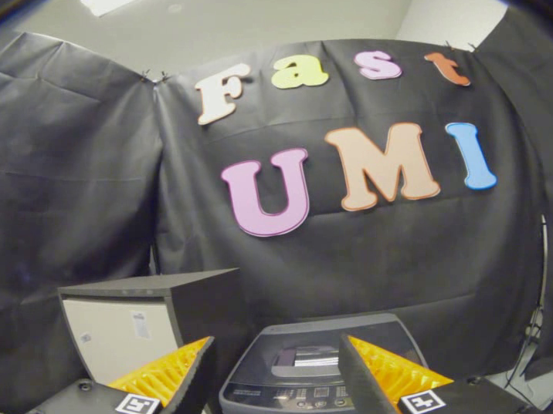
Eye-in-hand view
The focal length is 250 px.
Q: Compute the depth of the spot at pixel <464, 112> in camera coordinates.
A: 71.5 cm
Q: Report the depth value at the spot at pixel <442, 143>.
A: 71.8 cm
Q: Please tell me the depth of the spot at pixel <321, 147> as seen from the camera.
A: 80.6 cm
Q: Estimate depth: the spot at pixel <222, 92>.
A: 94.6 cm
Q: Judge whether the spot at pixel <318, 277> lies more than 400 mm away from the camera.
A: yep
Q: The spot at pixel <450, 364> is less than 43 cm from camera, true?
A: nope
